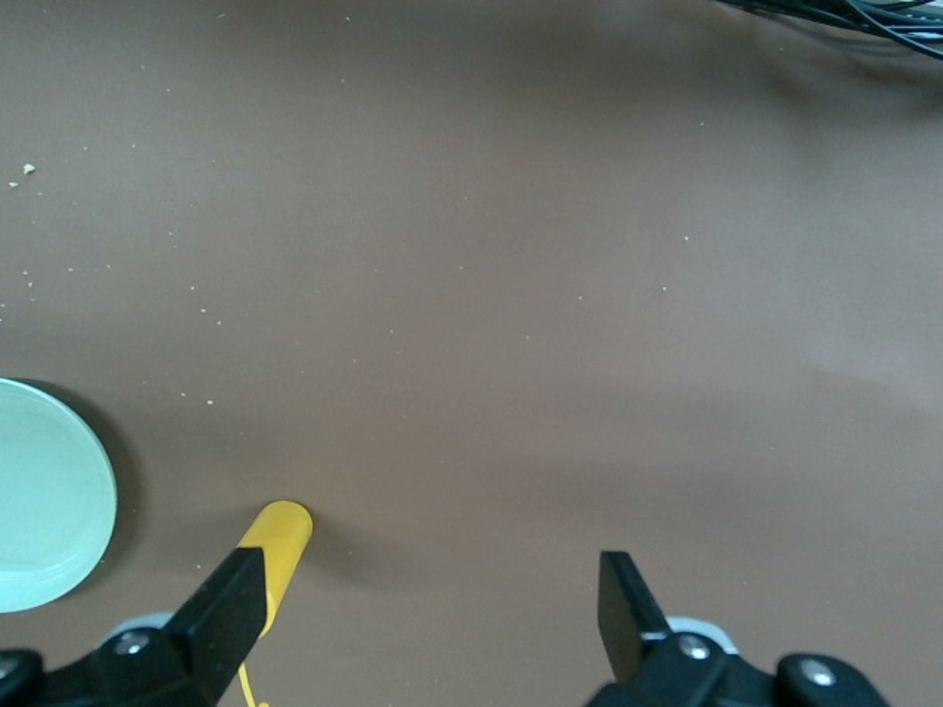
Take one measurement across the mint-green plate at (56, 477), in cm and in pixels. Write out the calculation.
Actual size ≈ 16.4 cm
Edge pixels: (58, 401), (58, 597)
Size in the image = 597 - 401 = 196 px
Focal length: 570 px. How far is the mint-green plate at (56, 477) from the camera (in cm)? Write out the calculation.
Depth = focal length × actual size / size in the image = 570 × 16.4 / 196 = 47.7 cm
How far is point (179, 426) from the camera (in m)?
0.478
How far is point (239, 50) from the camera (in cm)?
44.1
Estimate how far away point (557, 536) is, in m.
0.506
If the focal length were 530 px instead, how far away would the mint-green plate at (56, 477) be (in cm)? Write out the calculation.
Depth = focal length × actual size / size in the image = 530 × 16.4 / 196 = 44.3 cm
